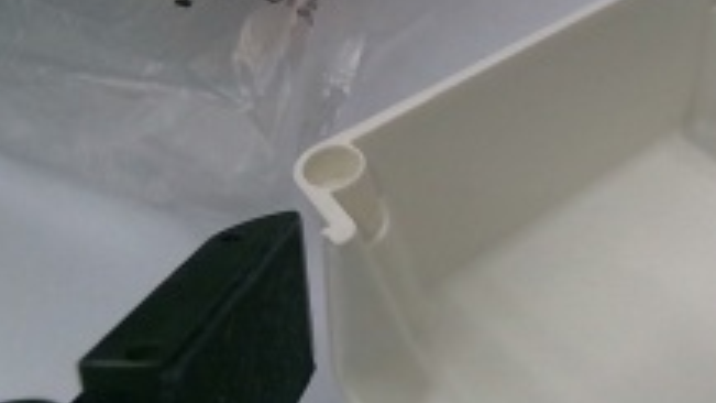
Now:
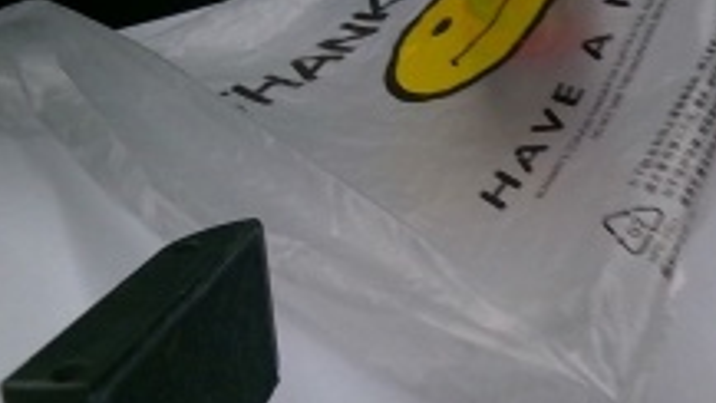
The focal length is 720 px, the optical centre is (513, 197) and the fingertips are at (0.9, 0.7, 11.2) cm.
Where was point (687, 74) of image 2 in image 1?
out of view
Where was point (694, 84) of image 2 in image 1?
out of view
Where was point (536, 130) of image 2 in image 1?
out of view
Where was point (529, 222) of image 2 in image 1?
[207, 8]
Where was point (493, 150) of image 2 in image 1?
out of view
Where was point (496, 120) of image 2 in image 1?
out of view
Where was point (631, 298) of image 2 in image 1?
[270, 35]
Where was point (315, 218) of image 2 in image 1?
[3, 31]
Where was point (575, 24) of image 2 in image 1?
out of view
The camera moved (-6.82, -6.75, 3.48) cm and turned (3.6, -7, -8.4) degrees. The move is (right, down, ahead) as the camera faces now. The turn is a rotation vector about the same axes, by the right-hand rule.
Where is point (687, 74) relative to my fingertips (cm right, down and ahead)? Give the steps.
Same point in image 1: out of view, so can't triangulate
Estimated depth ≈ 23.1 cm
Right of the camera = (x - centre x) × depth / focal length = (687 - 513) × 23.1 / 720 = 5.6 cm
Down from the camera = (y - centre y) × depth / focal length = (74 - 197) × 23.1 / 720 = -3.9 cm
Offset = (right, down, depth) - fingertips = (5.6, -3.9, 23.1) - (0.9, 0.7, 11.2) = (4.7, -4.6, 11.9) cm
Would the fingertips close on that exact spot? no
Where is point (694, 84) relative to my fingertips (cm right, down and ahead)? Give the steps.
Same point in image 1: out of view, so can't triangulate
Estimated depth ≈ 22.8 cm
Right of the camera = (x - centre x) × depth / focal length = (694 - 513) × 22.8 / 720 = 5.7 cm
Down from the camera = (y - centre y) × depth / focal length = (84 - 197) × 22.8 / 720 = -3.6 cm
Offset = (right, down, depth) - fingertips = (5.7, -3.6, 22.8) - (0.9, 0.7, 11.2) = (4.8, -4.3, 11.6) cm
Would the fingertips close on that exact spot? no
